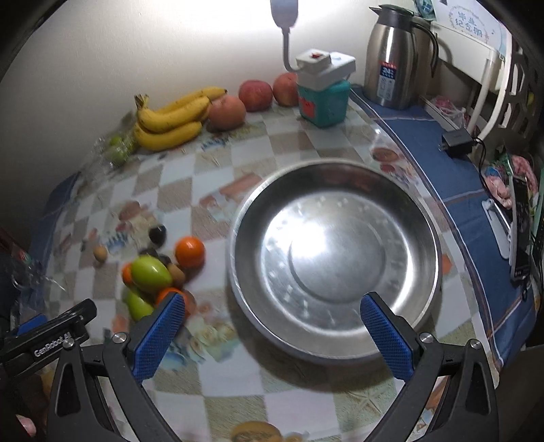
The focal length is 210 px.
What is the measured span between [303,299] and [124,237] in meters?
0.29

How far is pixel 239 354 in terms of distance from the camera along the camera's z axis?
0.19 m

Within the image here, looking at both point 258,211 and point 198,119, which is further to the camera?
point 198,119

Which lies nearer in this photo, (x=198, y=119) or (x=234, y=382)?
(x=234, y=382)

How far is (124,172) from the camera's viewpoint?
0.36 m

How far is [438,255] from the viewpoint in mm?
172

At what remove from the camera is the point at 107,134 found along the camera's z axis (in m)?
0.41

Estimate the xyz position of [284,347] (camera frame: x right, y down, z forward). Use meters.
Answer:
(0.012, 0.097, 0.159)

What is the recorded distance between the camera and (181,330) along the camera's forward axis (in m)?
0.20

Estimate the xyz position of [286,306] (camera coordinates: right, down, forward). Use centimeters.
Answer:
(1.6, 7.5, 20.6)

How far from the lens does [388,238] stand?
0.23 metres

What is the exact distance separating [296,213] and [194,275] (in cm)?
14.7

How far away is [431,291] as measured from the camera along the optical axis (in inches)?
6.25

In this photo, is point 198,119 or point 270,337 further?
point 198,119

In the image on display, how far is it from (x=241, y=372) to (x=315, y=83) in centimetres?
39.0

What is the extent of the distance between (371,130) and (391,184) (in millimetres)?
172

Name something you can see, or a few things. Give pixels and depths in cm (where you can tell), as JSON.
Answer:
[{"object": "steel thermos jug", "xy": [394, 57]}, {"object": "steel bowl", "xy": [421, 217], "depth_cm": 20.0}, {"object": "teal box", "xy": [323, 98], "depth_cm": 28.3}]

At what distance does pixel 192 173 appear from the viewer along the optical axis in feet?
1.04
